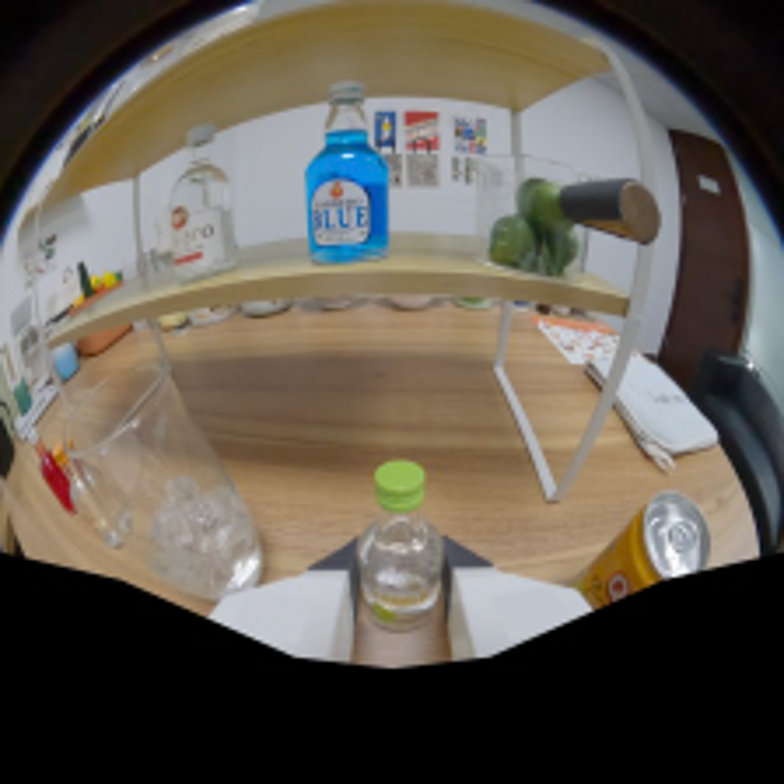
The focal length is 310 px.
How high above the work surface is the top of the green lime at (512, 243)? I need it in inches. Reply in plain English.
It reaches 7.1 inches.
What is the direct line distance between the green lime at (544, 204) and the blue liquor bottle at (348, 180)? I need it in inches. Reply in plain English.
It comes to 3.2 inches.
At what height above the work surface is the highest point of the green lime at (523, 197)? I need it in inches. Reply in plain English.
Its top is 7.9 inches up.
